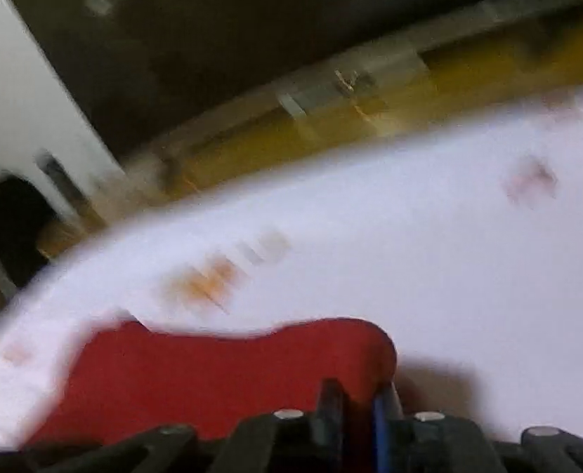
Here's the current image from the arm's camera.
Query: Which object has the greater depth, pixel (462, 466) or pixel (375, 140)?
(A) pixel (375, 140)
(B) pixel (462, 466)
Result: (A)
Query: Which object has the greater depth, pixel (426, 458) or pixel (34, 307)?
(A) pixel (34, 307)
(B) pixel (426, 458)
Result: (A)
Query: Which object has the greater depth, pixel (505, 138) or pixel (554, 8)?
(A) pixel (554, 8)
(B) pixel (505, 138)
Result: (A)
Query: Pixel (487, 266) is less than 10 cm from camera, true?
(A) Yes
(B) No
Result: (B)
Query: Now find how far pixel (426, 458) is from pixel (554, 8).
(A) 129.2 cm
(B) 74.1 cm
(C) 225.5 cm
(D) 393.4 cm
Result: (B)
Query: What's the 3D distance pixel (505, 138) to pixel (462, 466)?
(A) 58.1 cm
(B) 28.8 cm
Result: (B)
